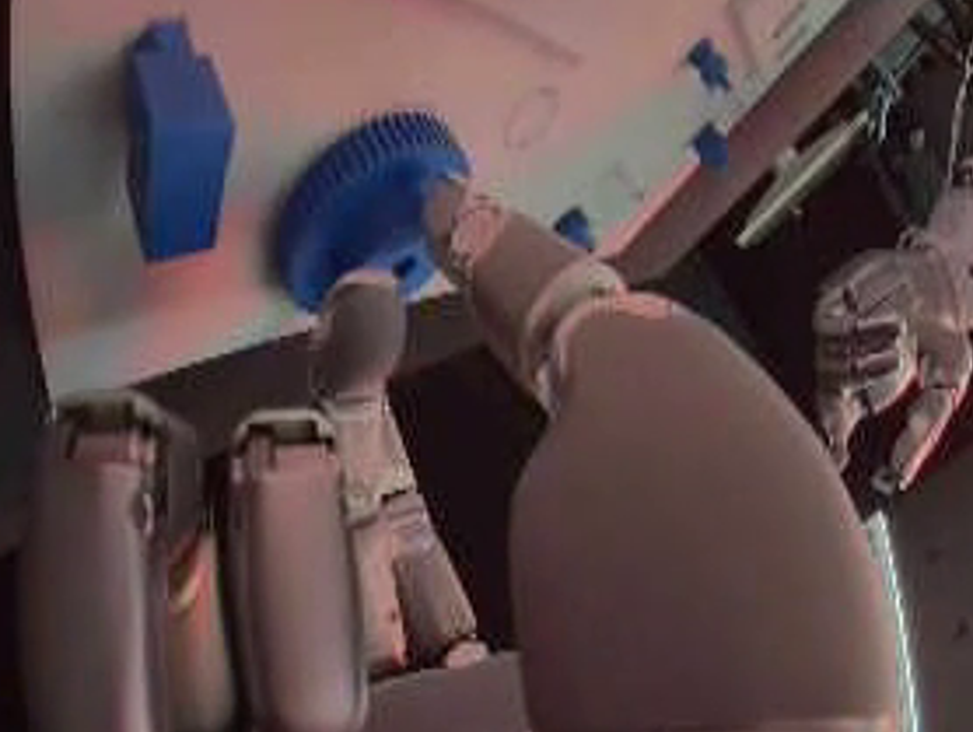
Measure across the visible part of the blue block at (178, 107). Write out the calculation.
Real size ≈ 3.2 cm
Edges: (178, 19), (178, 260)
Size in the image = 260 − 19 = 241 px
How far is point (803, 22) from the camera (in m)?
0.204
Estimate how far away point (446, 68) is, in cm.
10.7
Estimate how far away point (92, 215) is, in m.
0.072
